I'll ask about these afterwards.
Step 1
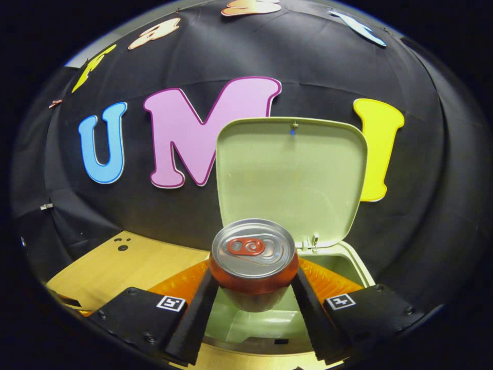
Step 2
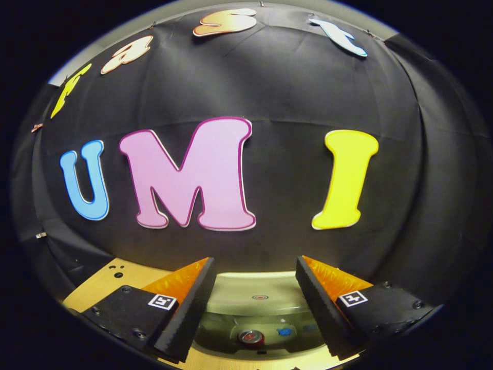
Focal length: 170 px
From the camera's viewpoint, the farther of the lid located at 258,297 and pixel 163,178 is pixel 163,178.
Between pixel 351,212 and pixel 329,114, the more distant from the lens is pixel 351,212.
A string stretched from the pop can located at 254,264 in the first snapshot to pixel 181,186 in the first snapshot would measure 42.2 centimetres.
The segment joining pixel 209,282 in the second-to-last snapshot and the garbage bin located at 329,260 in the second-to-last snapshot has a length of 19.8 centimetres.
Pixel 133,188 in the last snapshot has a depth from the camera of 41.9 centimetres.
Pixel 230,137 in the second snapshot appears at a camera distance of 37.4 centimetres.
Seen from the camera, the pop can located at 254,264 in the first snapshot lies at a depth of 8.9 centimetres.
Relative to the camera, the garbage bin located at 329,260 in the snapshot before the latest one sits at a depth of 20.6 centimetres.
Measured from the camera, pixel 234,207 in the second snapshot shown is 42.4 centimetres away.
